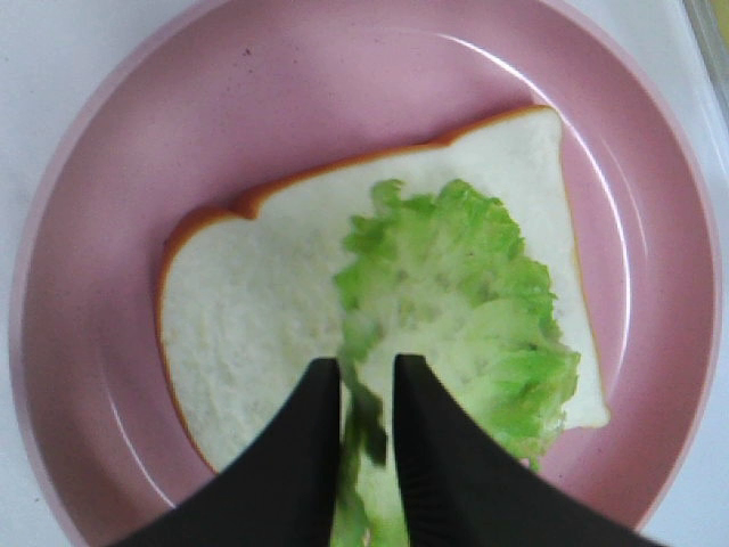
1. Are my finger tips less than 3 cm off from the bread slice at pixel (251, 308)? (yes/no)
no
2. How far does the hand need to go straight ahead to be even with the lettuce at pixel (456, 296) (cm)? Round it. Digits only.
4
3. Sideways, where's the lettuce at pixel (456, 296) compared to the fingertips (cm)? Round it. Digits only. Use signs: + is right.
3
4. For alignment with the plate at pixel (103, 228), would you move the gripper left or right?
left
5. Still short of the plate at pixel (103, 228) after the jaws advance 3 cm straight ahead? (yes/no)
yes
